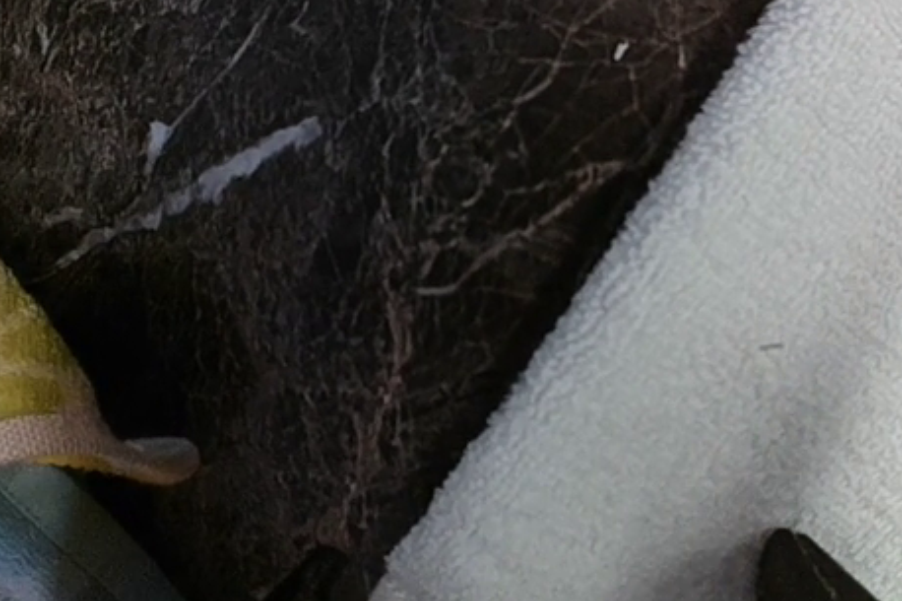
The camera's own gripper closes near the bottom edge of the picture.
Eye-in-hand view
- How much should the claw move across and up or down to aim at the yellow towel near (16, 400)?
- Jog 0.092 metres to the left and 0.024 metres up.
- Would you say the end effector should go up or down, in its camera view, to point directly at the cream-white cloth towel near (887, 322)?
- That's a move up.
- For the cream-white cloth towel near (887, 322), what's the left/right correction for the gripper?
- Probably 0.045 metres to the right.
- How far forward of the tool tip is the cream-white cloth towel near (887, 322), along the tool axis?
- Around 0.011 metres to go.
